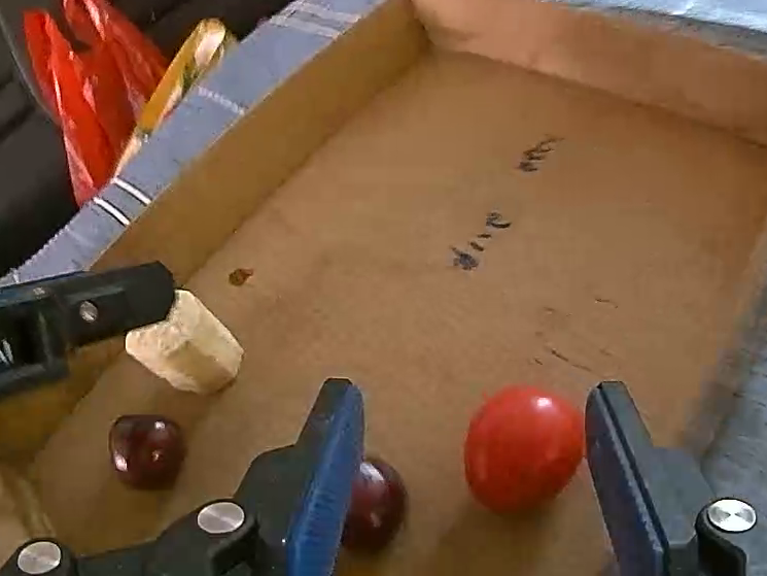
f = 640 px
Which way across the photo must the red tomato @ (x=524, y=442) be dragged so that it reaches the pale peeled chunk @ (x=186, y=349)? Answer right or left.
left
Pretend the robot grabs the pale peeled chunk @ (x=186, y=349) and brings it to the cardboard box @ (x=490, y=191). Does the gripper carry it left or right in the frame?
right
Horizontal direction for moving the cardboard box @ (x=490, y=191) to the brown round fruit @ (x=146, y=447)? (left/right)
left
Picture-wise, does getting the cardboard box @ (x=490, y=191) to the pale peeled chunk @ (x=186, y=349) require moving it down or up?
down
